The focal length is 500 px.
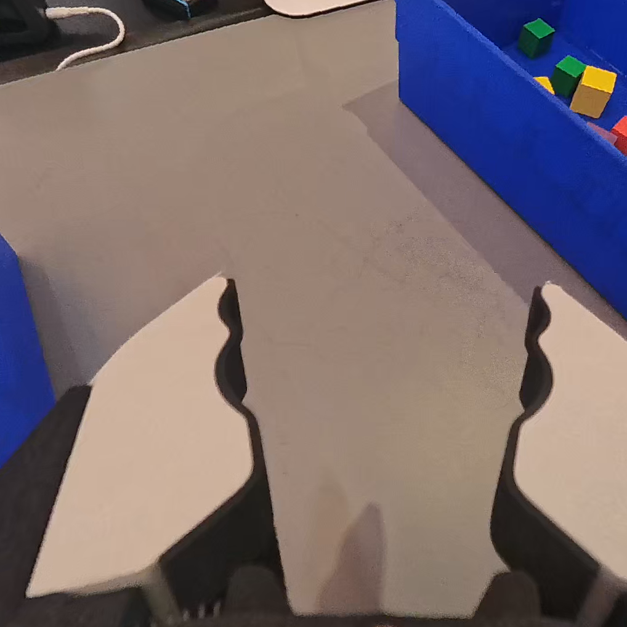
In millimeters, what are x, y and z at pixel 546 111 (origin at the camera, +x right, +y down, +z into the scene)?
(129, -111, 257)

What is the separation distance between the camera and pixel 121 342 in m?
0.312

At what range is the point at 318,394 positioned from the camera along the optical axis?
28.8cm

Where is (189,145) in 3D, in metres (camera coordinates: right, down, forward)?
(-0.086, -0.123, 0.382)

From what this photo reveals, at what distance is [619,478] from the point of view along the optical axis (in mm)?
67

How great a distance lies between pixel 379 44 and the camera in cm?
42.8

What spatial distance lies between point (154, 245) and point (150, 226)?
0.053 feet

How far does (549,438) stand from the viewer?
0.243ft

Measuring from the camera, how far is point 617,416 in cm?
7.7

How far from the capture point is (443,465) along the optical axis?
10.38 inches

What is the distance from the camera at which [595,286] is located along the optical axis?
0.300m

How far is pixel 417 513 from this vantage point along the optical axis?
9.99 inches

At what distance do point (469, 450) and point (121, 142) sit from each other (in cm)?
32.2

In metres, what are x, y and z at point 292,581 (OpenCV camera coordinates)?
(-0.008, 0.131, 0.245)
